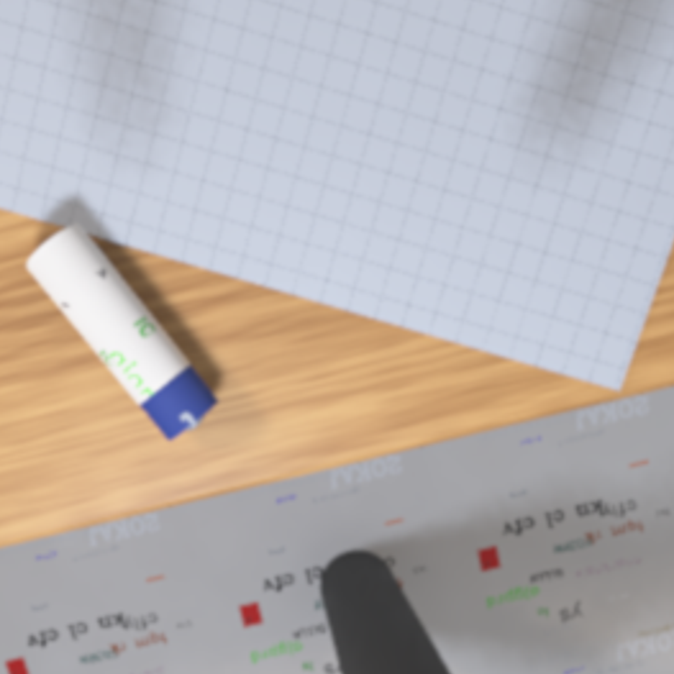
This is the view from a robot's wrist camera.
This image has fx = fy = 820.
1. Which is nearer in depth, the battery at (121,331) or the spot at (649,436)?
the battery at (121,331)
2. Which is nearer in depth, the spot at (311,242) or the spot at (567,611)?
the spot at (311,242)
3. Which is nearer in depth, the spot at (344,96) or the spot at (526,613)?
the spot at (344,96)
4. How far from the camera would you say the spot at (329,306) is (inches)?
11.0 inches
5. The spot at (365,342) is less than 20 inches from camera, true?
yep
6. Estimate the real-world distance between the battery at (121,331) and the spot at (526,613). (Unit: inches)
33.9 inches
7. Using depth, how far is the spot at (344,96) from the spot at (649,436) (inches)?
32.6 inches
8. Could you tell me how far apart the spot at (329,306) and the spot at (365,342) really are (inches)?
0.7 inches
